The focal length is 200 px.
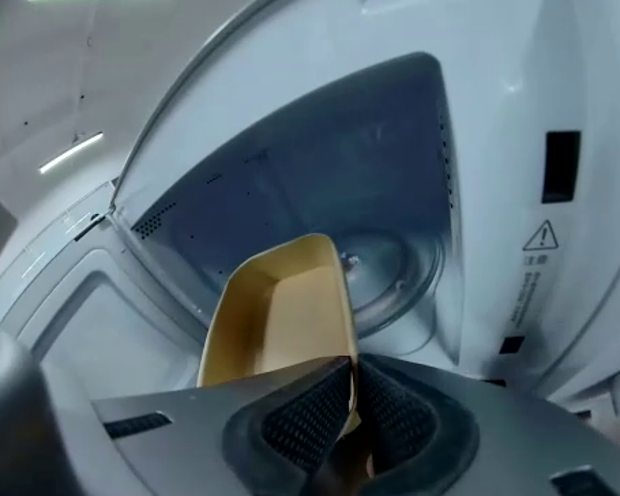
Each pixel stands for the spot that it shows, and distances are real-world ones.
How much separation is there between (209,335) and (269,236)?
0.242m

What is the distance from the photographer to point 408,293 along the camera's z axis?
184 millimetres

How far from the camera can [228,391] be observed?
0.069 meters

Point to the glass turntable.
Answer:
(394, 269)

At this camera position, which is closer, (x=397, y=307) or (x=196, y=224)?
(x=397, y=307)

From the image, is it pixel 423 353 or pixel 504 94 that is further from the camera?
pixel 423 353

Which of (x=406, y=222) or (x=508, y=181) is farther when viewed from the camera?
(x=406, y=222)

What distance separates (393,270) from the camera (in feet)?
0.728

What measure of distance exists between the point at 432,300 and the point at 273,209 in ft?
1.046

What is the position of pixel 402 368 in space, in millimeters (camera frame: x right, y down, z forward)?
(41, 57, 81)

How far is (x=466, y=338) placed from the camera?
88 millimetres

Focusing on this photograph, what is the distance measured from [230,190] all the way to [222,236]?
76 mm

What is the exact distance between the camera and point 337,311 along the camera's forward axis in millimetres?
155

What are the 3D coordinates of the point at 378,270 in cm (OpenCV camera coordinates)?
(8.1, 2.7, 23.5)

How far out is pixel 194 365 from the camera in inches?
9.44

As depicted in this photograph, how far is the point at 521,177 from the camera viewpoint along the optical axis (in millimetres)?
37

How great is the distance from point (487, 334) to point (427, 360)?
6.6 centimetres

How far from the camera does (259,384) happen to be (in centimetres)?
7.5
